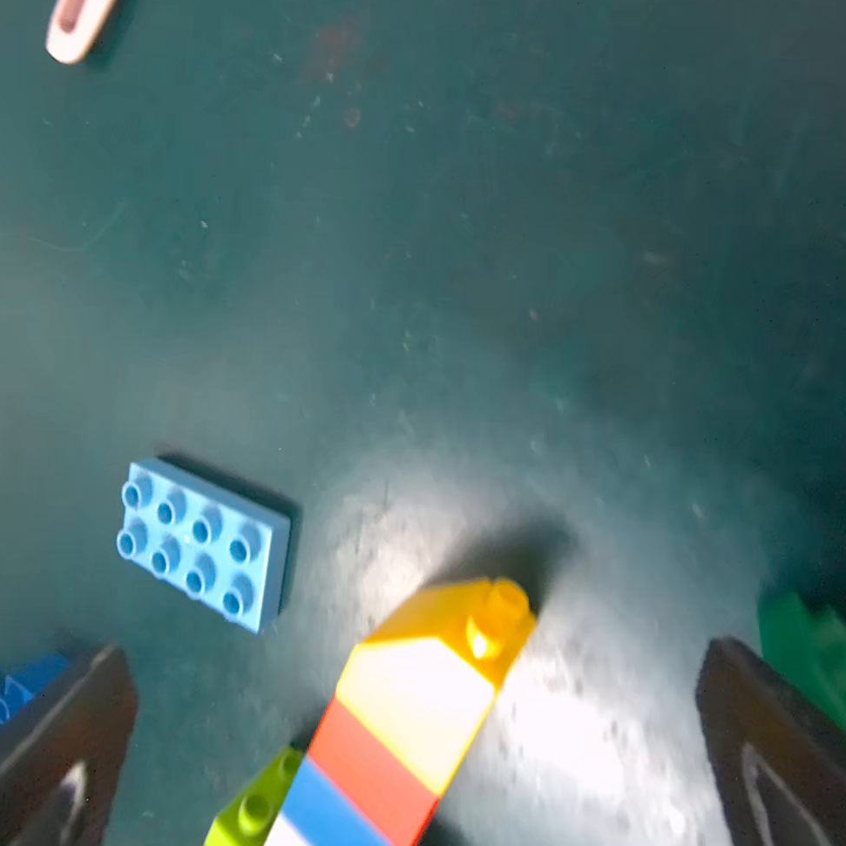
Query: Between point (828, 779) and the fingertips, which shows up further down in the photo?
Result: point (828, 779)
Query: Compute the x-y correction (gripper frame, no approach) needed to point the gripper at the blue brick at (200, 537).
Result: 6.6 centimeters to the left / 4.7 centimeters down
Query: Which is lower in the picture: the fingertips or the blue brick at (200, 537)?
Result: the fingertips
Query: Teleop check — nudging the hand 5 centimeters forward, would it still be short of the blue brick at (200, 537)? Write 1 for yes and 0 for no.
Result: 1
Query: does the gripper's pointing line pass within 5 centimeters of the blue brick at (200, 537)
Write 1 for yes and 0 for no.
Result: 0
